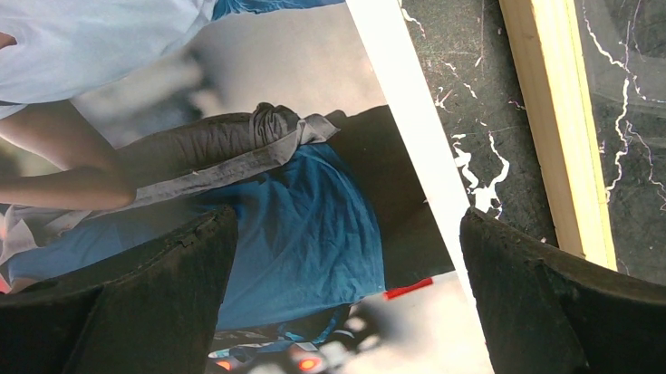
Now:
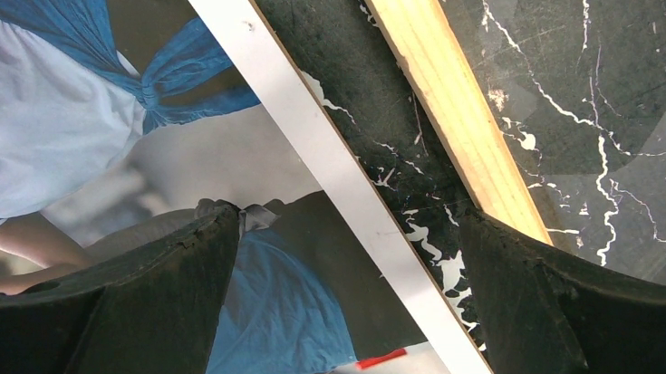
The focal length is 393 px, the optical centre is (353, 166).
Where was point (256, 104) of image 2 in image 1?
[340, 2]
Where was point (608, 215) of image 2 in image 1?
[619, 154]
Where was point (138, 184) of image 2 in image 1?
[193, 78]
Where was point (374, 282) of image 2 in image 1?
[418, 207]
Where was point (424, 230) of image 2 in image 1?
[467, 156]
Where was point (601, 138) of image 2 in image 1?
[626, 80]
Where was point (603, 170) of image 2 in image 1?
[623, 112]
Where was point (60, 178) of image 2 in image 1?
[103, 61]
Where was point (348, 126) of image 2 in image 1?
[418, 40]
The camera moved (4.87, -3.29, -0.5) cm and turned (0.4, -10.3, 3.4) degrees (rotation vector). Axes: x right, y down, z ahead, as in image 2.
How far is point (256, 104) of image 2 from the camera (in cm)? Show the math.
Match in image 1: (340, 2)
Lens distortion: small
Without the rotation = (340, 2) rotated by (-0.4, 10.3, -3.4) degrees = (401, 3)
Shift in x = 401 - 256 = 145 px
Pixels from centre = 401 - 353 = 48 px
Depth = (focal length * move right - pixels from centre * move ahead) / shift = (393 * 4.87 - 48 * (-0.5)) / 145 = (1913.91 - (-24)) / 145 = 1937.91 / 145 = 13.4 cm
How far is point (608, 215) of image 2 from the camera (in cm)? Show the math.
Match in image 1: (619, 154)
Lens distortion: small
Without the rotation = (619, 154) rotated by (-0.4, 10.3, -3.4) degrees = (736, 134)
Shift in x = 736 - 608 = 128 px
Pixels from centre = 736 - 353 = 383 px
Depth = (focal length * move right - pixels from centre * move ahead) / shift = (393 * 4.87 - 383 * (-0.5)) / 128 = (1913.91 - (-191.5)) / 128 = 2105.41 / 128 = 16.4 cm
